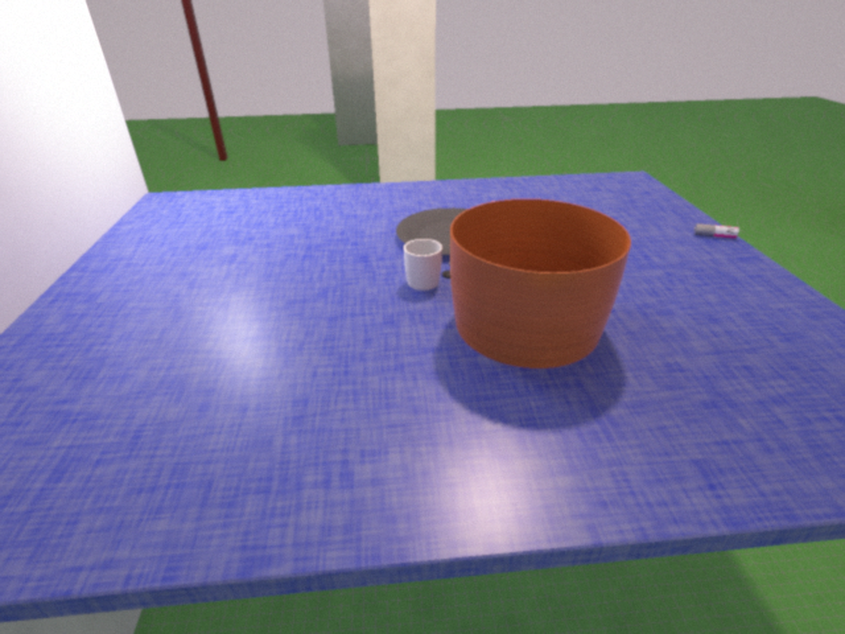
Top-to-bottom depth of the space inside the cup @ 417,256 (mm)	60 mm
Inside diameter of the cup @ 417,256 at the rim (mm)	54 mm
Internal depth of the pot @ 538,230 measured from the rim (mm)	139 mm
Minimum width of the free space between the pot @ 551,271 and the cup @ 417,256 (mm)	51 mm
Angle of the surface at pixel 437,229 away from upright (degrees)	89 degrees
